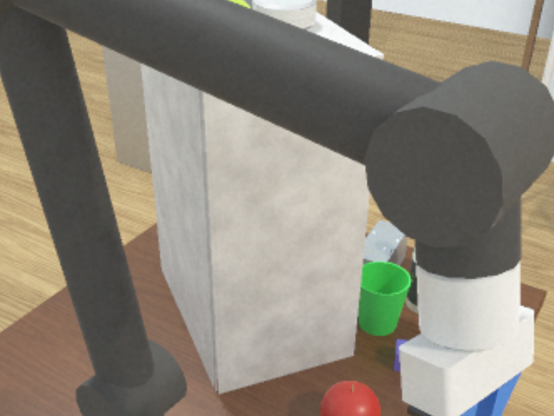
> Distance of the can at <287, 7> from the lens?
approx. 89.5 centimeters
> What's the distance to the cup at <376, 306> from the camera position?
approx. 110.0 centimeters
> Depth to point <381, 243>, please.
approx. 125.5 centimeters
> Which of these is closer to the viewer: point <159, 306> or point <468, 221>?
point <468, 221>
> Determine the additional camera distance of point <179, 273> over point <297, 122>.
approx. 68.2 centimeters
